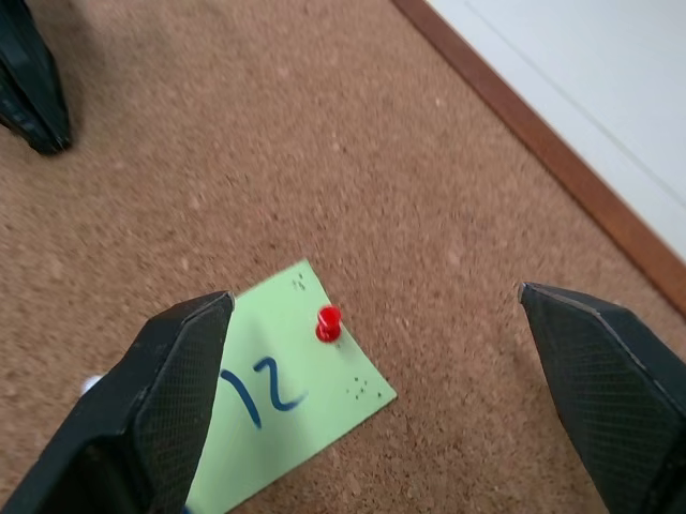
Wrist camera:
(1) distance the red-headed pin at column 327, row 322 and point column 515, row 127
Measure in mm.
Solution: roughly 133 mm
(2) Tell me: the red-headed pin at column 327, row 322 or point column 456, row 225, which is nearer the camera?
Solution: the red-headed pin at column 327, row 322
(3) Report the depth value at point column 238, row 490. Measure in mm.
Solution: roughly 108 mm
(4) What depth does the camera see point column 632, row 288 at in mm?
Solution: roughly 151 mm
